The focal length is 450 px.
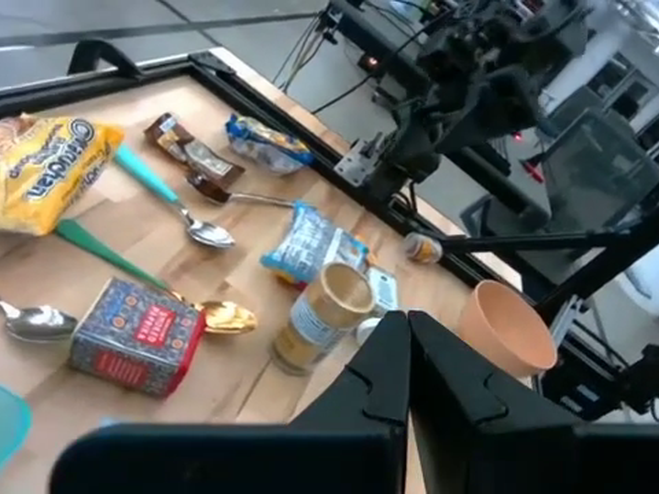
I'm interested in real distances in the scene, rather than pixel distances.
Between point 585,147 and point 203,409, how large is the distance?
2.671 metres

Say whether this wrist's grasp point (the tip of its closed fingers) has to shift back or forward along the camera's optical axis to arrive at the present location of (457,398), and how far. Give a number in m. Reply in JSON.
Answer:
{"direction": "back", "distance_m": 0.045}

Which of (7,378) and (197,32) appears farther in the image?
(197,32)

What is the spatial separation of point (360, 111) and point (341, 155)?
9.296 feet

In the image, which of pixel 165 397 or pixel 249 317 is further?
pixel 249 317

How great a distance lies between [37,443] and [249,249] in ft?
0.924

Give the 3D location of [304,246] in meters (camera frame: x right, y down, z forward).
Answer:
(-0.028, -0.001, 0.518)

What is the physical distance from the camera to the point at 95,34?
233.4 cm

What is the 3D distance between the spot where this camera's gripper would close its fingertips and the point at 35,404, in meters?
0.317

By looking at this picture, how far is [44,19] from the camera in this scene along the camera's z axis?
218.6 cm

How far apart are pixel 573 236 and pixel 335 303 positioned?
1.595ft

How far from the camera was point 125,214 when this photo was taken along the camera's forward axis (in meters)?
0.475

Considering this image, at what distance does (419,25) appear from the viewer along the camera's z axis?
4.455 ft

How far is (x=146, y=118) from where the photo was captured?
60.0 cm

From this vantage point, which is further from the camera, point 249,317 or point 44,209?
point 249,317

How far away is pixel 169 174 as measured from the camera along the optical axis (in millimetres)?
551

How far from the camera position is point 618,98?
4.256m

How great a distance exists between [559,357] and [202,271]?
646 millimetres

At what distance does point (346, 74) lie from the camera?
3782mm

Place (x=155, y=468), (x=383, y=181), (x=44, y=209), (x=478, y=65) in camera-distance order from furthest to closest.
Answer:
(x=383, y=181)
(x=478, y=65)
(x=44, y=209)
(x=155, y=468)

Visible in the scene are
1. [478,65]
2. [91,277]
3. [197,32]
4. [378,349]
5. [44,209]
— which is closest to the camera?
[378,349]

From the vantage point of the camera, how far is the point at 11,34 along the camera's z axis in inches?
78.36

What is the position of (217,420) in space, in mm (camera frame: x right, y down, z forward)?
(-92, 144, 374)

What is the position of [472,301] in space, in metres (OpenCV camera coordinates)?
(0.196, 0.074, 0.592)

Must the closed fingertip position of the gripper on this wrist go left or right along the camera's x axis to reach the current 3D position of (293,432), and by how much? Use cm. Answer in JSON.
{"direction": "left", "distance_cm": 2.2}

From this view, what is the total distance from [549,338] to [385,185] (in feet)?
1.141

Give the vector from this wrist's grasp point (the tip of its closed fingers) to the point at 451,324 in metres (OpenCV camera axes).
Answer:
(0.163, 0.096, 0.544)
